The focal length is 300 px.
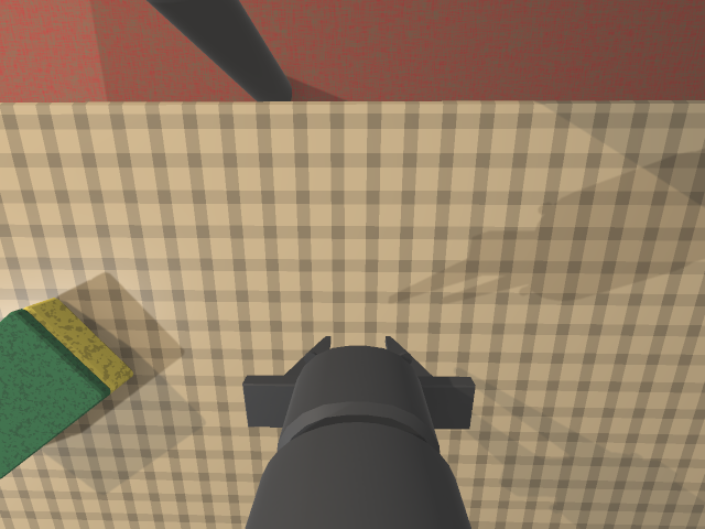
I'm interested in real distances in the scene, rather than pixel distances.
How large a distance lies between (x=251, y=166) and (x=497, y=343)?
17.9 centimetres

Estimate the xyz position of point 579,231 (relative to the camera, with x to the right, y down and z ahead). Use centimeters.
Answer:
(12.8, -1.8, 16.6)

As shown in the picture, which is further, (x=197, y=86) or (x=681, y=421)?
(x=197, y=86)

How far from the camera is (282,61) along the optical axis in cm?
71.5

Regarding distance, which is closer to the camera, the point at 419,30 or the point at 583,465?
the point at 583,465

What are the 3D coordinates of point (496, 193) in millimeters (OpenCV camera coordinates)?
(79, -39, 162)

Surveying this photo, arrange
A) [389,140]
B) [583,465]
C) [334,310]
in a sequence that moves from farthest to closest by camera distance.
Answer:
[583,465] > [334,310] > [389,140]

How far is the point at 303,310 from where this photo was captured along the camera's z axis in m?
0.180

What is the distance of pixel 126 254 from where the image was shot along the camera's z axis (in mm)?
174

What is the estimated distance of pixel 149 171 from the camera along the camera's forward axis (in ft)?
0.535

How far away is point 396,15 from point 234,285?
2.627ft

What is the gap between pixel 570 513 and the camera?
0.698 feet

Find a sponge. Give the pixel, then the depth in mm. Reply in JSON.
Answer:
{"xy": [49, 377], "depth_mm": 166}

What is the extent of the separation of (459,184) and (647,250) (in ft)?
0.376

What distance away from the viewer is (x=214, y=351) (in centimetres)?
18.8

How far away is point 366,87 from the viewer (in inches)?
28.52

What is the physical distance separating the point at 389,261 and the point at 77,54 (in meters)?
1.019

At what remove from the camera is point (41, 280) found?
0.179 meters
